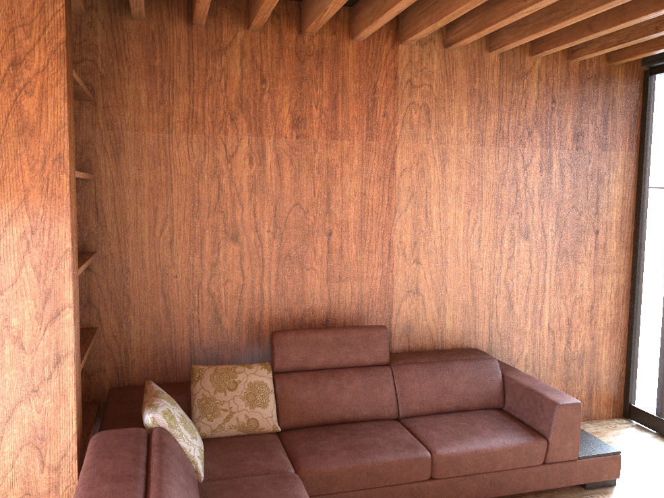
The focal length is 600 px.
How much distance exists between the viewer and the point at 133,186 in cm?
300

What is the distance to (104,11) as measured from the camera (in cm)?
289

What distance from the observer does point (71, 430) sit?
7.30 ft

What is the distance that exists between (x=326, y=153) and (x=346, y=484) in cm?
168

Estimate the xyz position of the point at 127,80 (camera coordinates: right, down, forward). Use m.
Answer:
(-1.00, -0.82, 2.94)

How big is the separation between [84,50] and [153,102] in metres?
0.39

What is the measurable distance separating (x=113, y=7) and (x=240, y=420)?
2066mm

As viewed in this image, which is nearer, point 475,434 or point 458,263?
point 475,434

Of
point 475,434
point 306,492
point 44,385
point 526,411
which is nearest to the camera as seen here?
point 44,385

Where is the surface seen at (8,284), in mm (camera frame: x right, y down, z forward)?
(-1137, 126, 2121)

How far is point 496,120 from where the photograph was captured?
3.51 m

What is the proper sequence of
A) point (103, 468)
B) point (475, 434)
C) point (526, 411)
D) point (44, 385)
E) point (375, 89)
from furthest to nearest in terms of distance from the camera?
point (375, 89)
point (526, 411)
point (475, 434)
point (44, 385)
point (103, 468)

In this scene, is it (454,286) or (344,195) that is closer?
(344,195)

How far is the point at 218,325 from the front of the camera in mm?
3180

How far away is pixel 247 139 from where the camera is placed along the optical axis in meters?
3.13

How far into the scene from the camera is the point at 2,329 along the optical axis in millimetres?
2130

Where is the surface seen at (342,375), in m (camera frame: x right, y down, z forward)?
(0.05, 0.65, 3.08)

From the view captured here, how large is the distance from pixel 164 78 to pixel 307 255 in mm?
1160

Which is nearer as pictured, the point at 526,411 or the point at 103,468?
the point at 103,468

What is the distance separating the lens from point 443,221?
348 centimetres

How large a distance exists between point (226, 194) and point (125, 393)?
3.65ft

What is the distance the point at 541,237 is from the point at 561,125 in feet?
2.28

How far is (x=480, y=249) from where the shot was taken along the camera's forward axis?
3.56 meters
